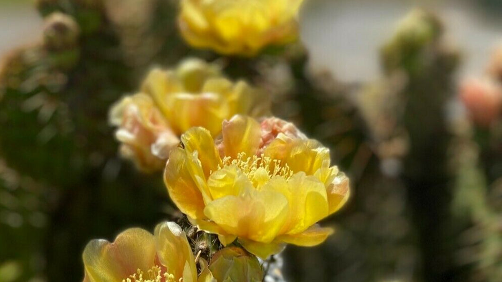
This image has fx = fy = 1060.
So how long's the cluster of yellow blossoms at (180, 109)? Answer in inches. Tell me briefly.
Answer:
Looks like 2.9 inches.
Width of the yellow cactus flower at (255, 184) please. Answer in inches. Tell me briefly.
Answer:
That'd be about 2.9 inches.
